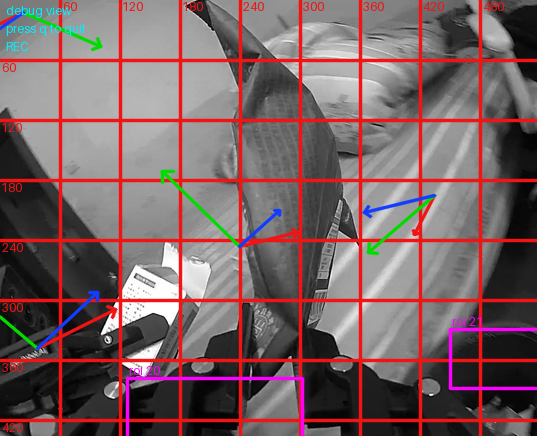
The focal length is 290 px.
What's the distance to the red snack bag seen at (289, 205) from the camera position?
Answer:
About 0.09 meters
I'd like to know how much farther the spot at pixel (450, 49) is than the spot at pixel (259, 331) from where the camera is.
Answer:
About 0.78 meters
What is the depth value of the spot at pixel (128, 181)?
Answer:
About 1.84 meters
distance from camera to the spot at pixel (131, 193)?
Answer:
About 1.85 meters
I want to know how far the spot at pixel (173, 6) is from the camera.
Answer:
About 1.85 meters
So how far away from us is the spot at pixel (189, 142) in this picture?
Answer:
About 2.03 meters
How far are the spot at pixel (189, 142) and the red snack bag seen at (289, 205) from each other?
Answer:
About 2.11 meters
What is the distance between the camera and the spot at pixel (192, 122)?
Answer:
About 2.03 meters
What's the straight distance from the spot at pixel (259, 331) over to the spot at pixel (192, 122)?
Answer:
About 2.16 meters
